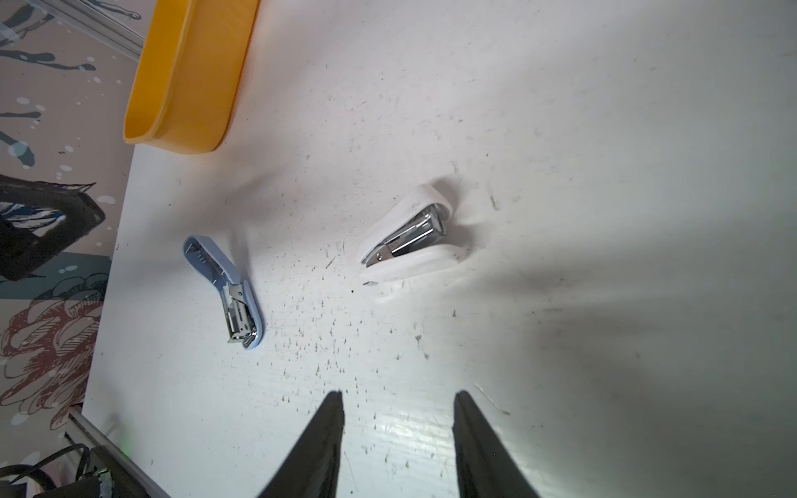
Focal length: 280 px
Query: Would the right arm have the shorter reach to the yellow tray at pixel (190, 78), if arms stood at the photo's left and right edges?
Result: no
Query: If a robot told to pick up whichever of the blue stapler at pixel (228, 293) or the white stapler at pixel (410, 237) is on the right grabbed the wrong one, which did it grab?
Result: the blue stapler
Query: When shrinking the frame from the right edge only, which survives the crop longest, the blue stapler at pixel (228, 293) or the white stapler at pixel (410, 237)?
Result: the blue stapler
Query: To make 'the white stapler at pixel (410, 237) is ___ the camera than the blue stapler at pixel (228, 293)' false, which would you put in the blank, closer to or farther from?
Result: farther from
